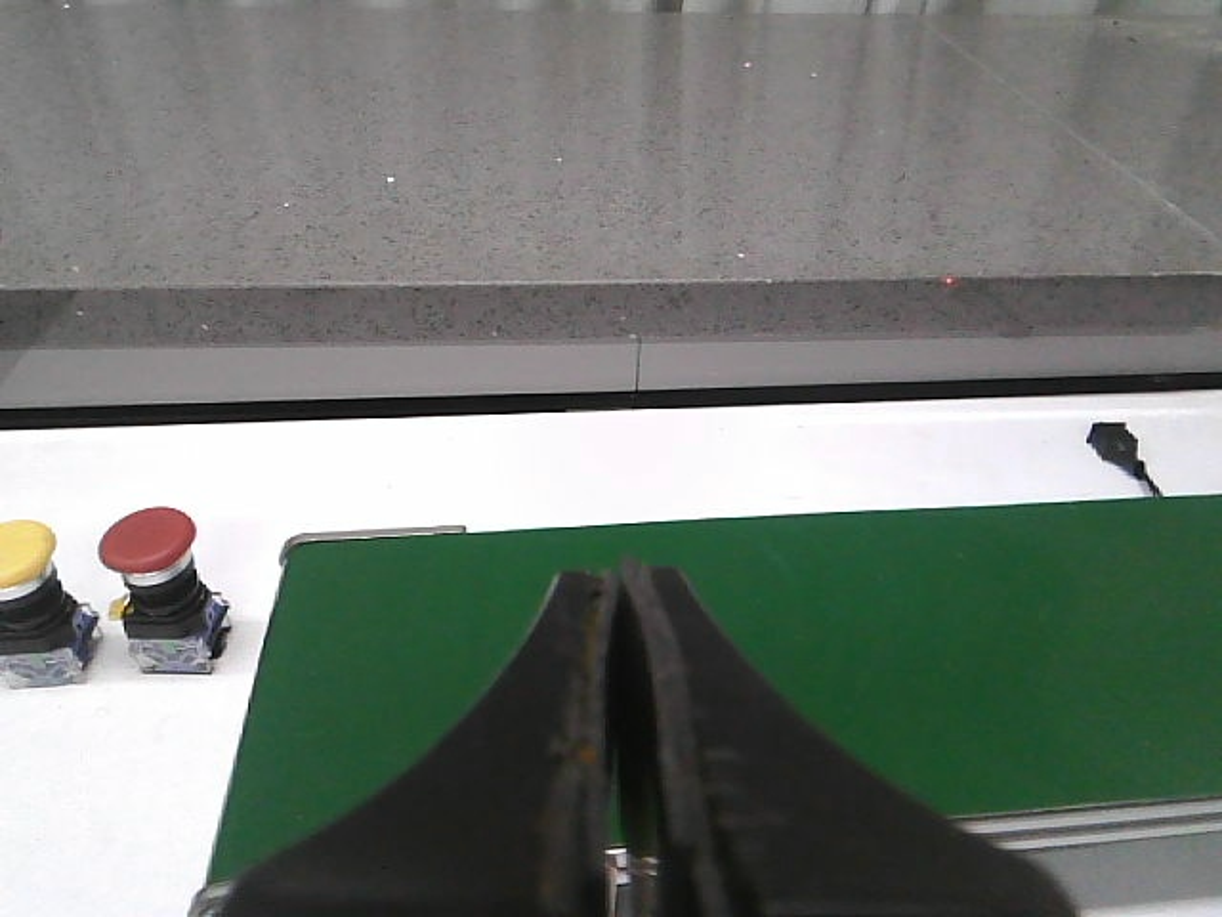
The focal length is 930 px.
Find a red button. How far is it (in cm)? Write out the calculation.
Position in the image: (146, 539)
Edge pixels: (102, 539), (193, 539)
Size in the image = 193 - 102 = 91 px
Real size ≈ 3.8 cm
Distance from the camera = focal length · real size / size in the image = 930 · 3.8 / 91 = 38.8 cm
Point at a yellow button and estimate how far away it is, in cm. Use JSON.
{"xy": [27, 543], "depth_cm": 40.1}
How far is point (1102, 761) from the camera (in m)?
0.337
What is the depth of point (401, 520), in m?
0.522
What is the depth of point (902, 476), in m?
0.563
